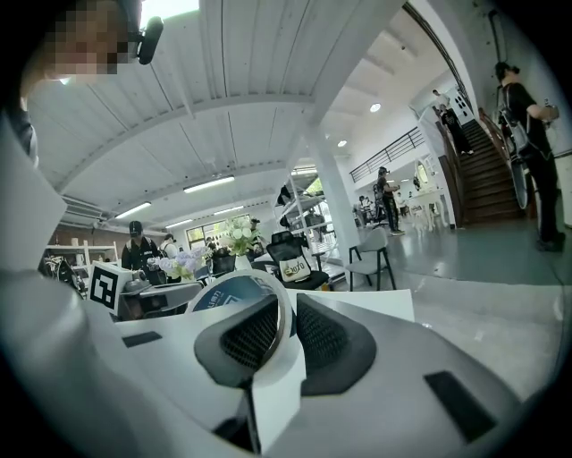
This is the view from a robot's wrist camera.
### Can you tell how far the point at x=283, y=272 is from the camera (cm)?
159.9 cm

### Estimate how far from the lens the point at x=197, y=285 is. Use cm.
19.5 cm

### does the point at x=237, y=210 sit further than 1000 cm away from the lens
No

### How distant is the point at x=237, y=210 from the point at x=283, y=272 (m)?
3.546 m

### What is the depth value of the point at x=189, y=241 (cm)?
434.6 cm

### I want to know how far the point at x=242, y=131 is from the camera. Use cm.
194.7 cm

